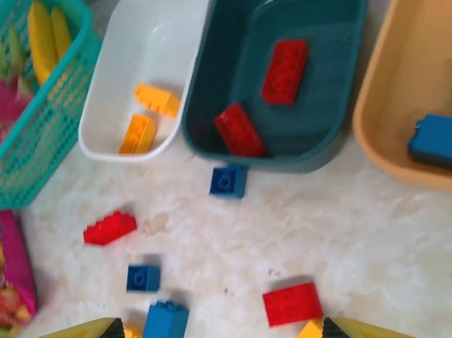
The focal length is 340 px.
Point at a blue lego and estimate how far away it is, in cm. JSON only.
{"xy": [442, 142], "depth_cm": 25.9}
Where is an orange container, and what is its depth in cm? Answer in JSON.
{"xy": [427, 36], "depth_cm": 31.2}
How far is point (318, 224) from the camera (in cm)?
32.5
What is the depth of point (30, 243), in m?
0.531
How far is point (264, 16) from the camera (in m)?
0.410
